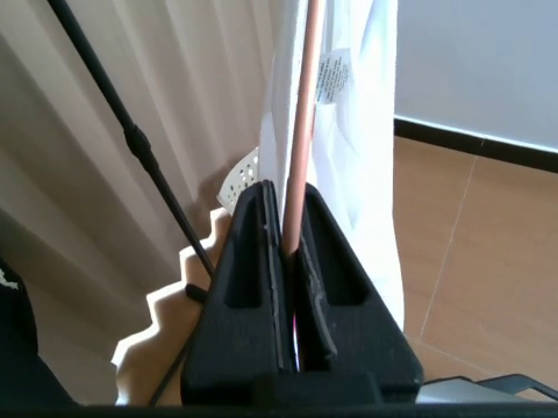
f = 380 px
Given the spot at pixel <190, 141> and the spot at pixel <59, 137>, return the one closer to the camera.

the spot at pixel <59, 137>

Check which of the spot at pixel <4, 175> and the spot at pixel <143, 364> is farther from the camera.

the spot at pixel <143, 364>

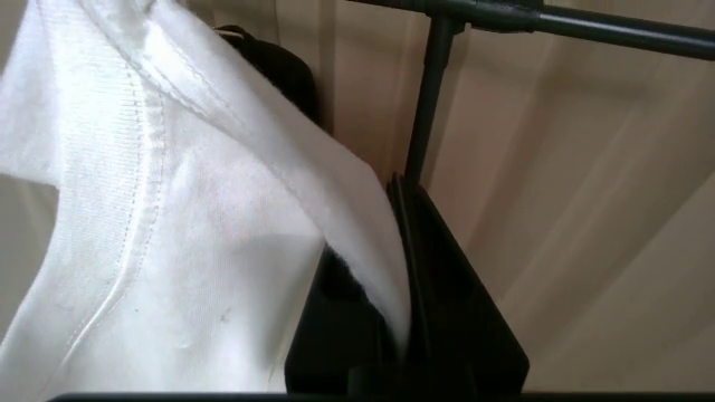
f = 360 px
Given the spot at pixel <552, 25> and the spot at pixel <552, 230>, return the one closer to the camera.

the spot at pixel <552, 25>

